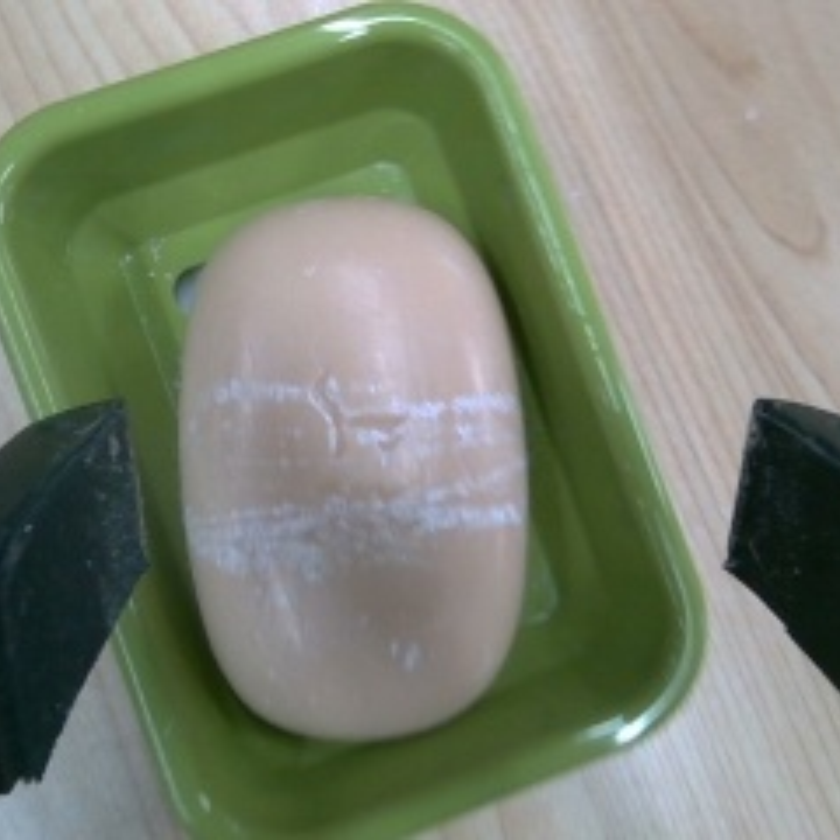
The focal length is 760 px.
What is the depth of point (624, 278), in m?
0.158
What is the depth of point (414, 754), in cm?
12.7
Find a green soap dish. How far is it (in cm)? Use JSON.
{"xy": [36, 194], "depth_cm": 12.4}
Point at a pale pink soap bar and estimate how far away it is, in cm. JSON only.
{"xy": [355, 463], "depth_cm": 11.2}
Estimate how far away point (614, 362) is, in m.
0.124
